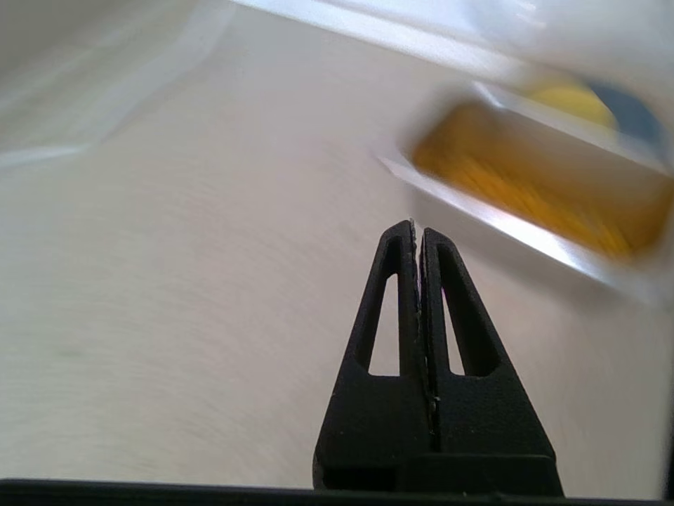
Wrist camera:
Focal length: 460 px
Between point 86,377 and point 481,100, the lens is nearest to point 86,377.
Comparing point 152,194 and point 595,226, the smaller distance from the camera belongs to point 595,226.
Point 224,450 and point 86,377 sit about 0.14 metres from each other.
